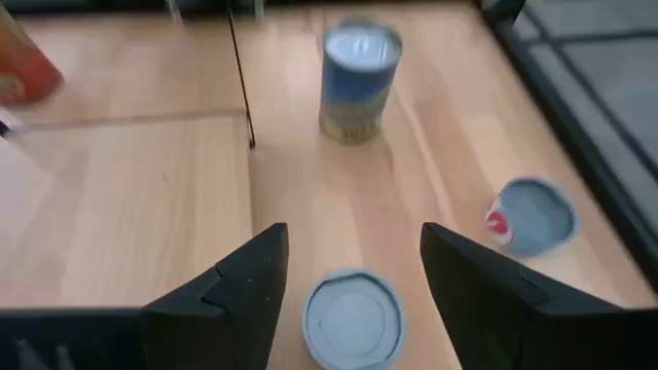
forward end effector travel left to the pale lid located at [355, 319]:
7.1 cm
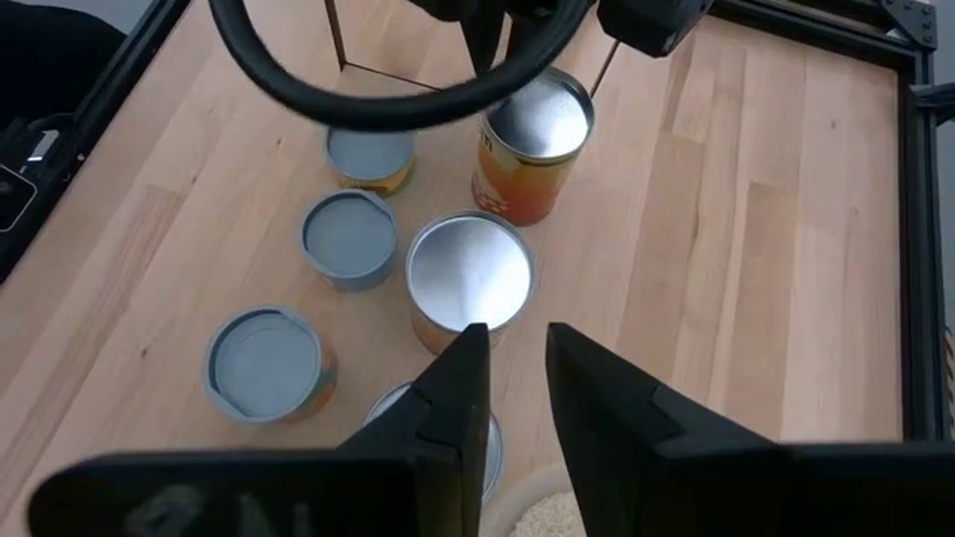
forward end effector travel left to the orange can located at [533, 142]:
19.5 cm
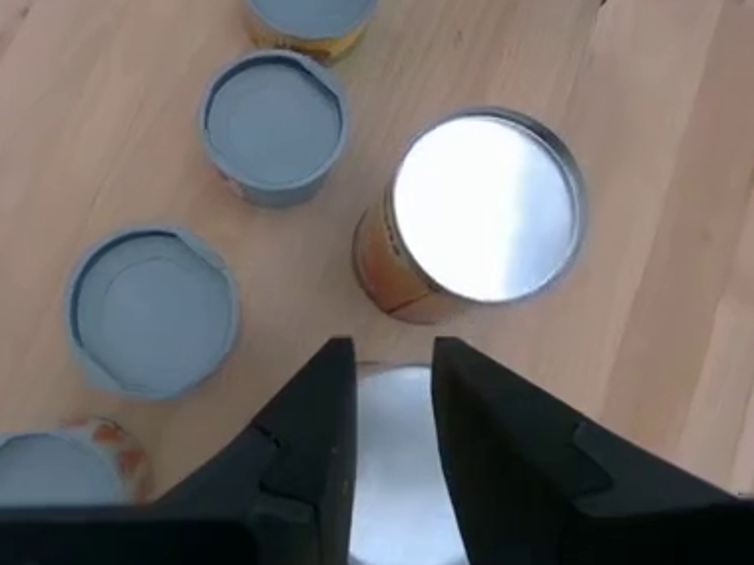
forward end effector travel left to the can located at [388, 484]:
6.5 cm
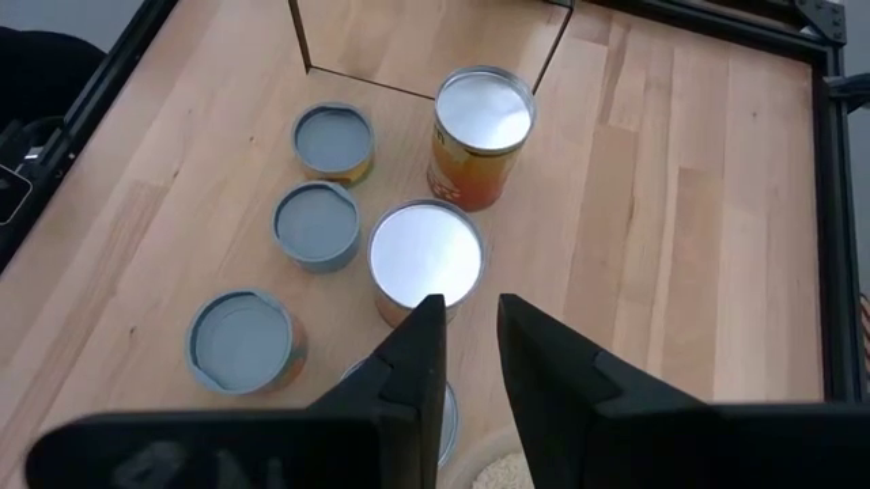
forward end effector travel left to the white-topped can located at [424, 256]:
13.9 cm
